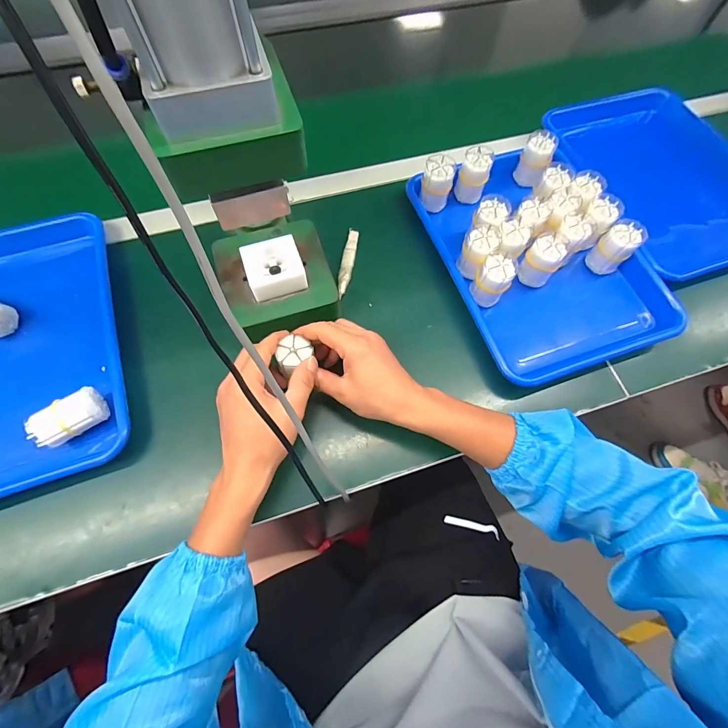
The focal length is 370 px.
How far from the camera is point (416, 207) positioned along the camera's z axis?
490 millimetres

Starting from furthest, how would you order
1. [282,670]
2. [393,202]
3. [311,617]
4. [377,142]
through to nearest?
[377,142] → [393,202] → [311,617] → [282,670]

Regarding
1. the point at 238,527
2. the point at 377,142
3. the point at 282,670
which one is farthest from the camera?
the point at 377,142

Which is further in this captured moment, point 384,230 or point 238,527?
point 384,230

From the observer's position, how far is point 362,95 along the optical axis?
162.4cm

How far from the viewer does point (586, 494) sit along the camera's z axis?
0.317m

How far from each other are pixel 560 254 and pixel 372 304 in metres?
0.226

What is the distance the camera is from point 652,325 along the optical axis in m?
0.452

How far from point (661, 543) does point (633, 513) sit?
0.032 meters

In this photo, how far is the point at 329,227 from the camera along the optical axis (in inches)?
20.20

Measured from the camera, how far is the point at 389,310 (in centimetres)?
46.0

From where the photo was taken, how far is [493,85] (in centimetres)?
138.9

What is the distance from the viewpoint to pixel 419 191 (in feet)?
1.651

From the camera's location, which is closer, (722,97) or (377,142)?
(722,97)

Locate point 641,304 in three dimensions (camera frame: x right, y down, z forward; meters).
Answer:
(0.354, -0.076, 0.465)

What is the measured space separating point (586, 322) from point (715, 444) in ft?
3.768

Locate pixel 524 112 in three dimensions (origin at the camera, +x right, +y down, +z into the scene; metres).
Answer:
(0.600, -0.941, 1.369)

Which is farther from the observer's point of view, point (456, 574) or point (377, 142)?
point (377, 142)

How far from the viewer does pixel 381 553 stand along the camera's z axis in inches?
22.11

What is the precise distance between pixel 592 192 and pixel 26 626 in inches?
40.14

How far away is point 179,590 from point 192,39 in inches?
14.26

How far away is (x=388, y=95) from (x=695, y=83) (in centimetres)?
110.1

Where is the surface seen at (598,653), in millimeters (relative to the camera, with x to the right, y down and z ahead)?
(198, 244, 308)
